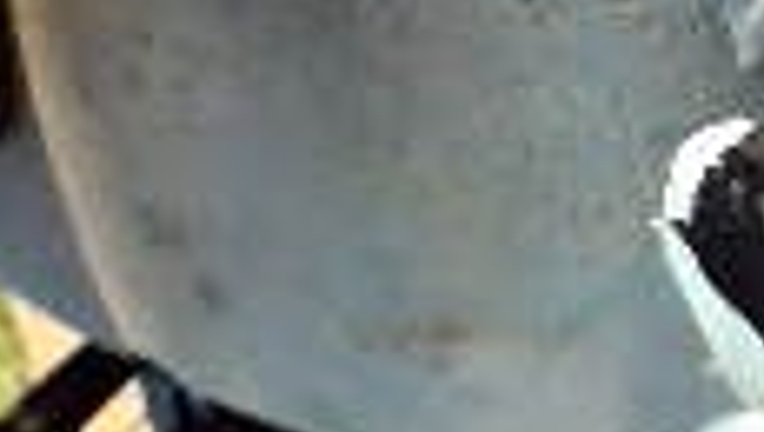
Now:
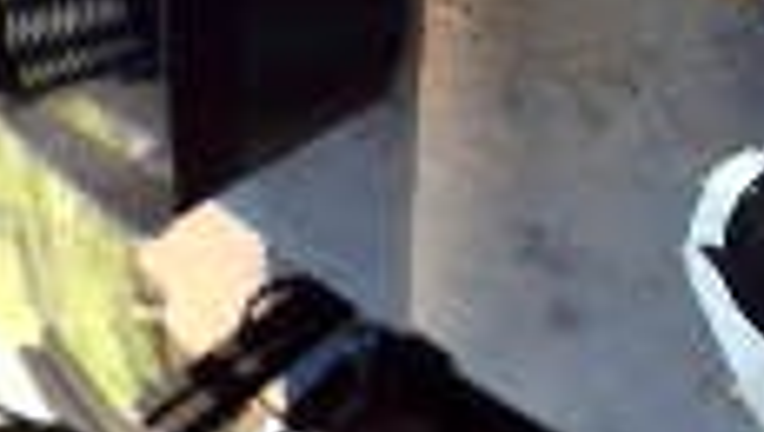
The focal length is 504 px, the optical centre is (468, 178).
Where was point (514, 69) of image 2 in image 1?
[78, 59]
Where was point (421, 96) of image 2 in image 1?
[38, 110]
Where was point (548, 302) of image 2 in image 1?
[192, 283]
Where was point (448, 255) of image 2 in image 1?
[116, 261]
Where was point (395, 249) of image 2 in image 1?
[82, 268]
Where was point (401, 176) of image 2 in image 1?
[55, 192]
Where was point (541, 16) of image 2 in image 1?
[79, 3]
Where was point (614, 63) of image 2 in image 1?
[131, 21]
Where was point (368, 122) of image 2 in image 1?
[21, 150]
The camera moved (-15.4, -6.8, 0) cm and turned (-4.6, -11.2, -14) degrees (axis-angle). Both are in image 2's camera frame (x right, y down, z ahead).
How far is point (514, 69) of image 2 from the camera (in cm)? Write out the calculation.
Match in image 1: (78, 59)
Lens distortion: too large to triangulate
Depth ≈ 23.8 cm
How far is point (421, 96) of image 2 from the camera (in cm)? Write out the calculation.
Match in image 1: (38, 110)
Lens distortion: too large to triangulate
Depth ≈ 26.9 cm
